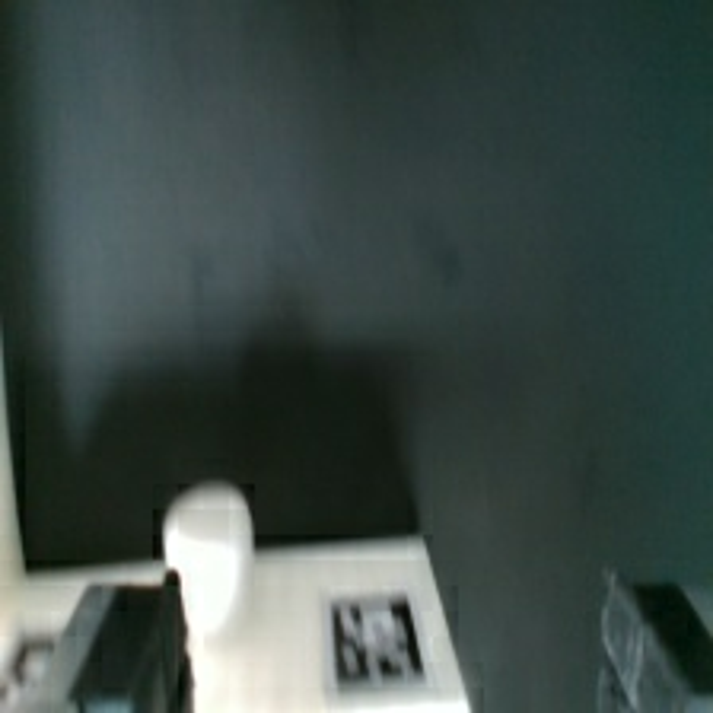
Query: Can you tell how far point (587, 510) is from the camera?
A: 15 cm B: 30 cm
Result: A
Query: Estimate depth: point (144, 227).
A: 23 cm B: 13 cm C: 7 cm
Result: B
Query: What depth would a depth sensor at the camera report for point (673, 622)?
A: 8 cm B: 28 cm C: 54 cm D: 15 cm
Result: A
